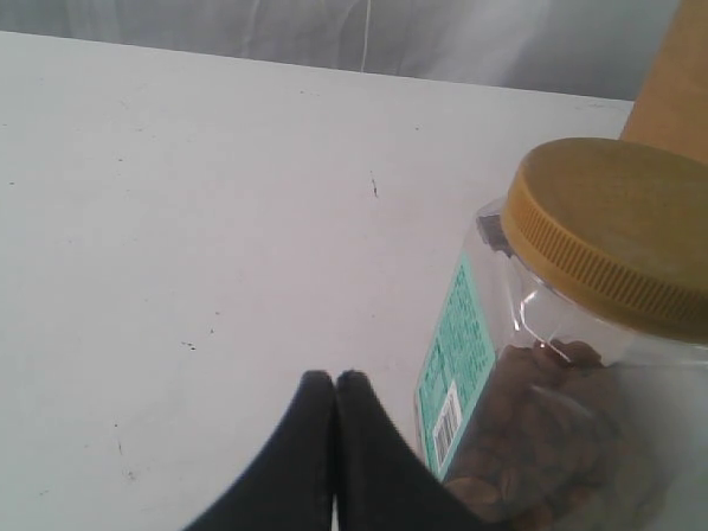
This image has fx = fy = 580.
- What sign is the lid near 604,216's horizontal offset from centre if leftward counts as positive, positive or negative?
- negative
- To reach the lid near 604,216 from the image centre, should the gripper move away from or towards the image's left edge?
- away from
